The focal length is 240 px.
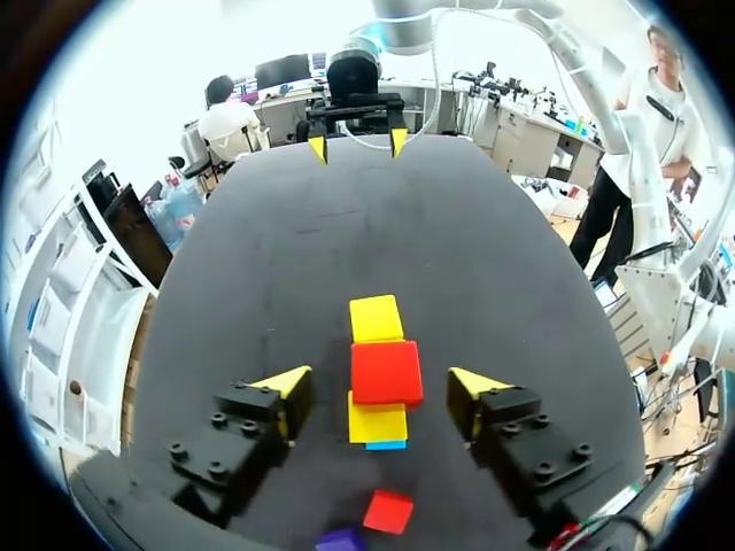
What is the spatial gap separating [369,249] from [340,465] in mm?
251

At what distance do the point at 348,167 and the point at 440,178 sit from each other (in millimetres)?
189

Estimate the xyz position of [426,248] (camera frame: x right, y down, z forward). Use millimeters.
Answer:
(64, -43, 316)

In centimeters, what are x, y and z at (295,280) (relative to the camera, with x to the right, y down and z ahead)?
(-10.1, 0.0, 28.3)

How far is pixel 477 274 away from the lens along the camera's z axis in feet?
0.946

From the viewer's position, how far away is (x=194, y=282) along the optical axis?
0.921 ft

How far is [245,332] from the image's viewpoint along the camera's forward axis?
0.782ft

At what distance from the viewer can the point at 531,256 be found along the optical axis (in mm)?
309

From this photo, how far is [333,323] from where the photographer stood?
24.9 cm

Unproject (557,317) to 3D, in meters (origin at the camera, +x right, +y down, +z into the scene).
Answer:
(0.229, 0.047, 0.246)

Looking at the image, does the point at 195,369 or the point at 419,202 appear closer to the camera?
the point at 195,369

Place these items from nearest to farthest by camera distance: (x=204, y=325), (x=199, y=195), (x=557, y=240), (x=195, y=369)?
(x=195, y=369), (x=204, y=325), (x=557, y=240), (x=199, y=195)

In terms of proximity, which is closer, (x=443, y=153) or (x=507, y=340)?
(x=507, y=340)

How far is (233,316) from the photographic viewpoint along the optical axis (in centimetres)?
25.1

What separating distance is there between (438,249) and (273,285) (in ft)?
0.710

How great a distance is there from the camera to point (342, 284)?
27.9cm

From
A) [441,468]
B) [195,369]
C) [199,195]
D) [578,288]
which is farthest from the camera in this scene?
[199,195]

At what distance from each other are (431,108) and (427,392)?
296.3 cm

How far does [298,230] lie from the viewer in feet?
1.118

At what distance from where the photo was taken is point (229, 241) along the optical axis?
33.1cm

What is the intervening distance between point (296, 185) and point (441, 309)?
35.3cm

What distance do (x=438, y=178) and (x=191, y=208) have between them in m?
1.891

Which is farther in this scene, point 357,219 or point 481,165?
point 481,165
